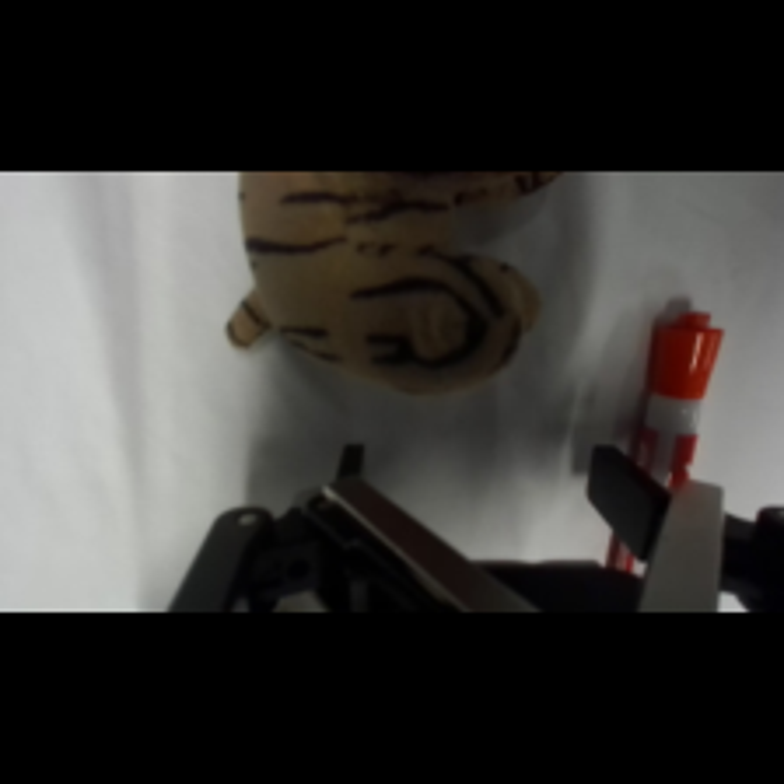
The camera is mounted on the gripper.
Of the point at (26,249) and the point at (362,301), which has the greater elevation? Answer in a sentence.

It's the point at (362,301).

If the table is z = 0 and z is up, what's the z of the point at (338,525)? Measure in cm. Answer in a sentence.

It's 6.2cm up.

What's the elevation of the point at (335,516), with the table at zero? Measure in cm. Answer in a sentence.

Its height is 5.9cm.

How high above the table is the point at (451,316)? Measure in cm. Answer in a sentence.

It's 7.5cm up.

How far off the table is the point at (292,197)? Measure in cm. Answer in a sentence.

Its height is 5.2cm.

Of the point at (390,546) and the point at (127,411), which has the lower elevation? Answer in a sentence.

The point at (127,411) is lower.

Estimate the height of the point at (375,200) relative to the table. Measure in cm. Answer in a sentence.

It's 5.6cm up.

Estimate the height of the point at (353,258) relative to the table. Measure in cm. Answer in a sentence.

Its height is 6.0cm.

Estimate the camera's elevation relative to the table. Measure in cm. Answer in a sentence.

It's 15.0cm up.

